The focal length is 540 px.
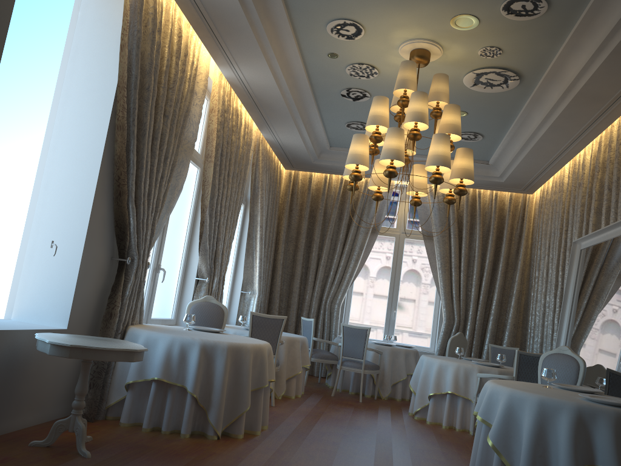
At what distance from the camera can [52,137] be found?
193 inches

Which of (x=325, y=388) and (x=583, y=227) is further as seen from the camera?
(x=325, y=388)

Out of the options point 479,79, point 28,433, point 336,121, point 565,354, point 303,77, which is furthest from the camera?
point 336,121

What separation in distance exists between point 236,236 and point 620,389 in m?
6.56

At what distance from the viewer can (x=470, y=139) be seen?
8.72 metres

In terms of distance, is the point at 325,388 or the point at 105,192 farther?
the point at 325,388

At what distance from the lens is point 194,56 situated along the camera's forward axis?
626 cm

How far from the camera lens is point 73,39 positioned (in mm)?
5055

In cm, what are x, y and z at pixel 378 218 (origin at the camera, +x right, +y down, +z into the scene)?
(138, -29, 1100)

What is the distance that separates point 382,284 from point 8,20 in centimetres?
1483

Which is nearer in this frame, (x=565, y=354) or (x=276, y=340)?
(x=565, y=354)

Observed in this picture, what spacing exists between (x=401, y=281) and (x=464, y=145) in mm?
8792

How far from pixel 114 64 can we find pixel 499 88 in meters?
4.56

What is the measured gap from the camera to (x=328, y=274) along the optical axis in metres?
10.9

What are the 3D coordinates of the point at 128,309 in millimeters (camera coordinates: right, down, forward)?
(-1725, 729, 5109)

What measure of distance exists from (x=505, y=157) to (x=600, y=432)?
614 cm

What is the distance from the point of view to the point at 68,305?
15.2 feet

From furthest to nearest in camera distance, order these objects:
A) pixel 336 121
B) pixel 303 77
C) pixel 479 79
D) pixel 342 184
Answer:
pixel 342 184
pixel 336 121
pixel 303 77
pixel 479 79

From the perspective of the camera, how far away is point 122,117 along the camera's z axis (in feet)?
16.0

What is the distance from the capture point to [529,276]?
410 inches

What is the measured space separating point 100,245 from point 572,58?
5.21 meters

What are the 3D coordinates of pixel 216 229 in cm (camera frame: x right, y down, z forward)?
(-132, -5, 751)

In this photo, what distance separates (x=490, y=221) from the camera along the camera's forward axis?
35.1 feet
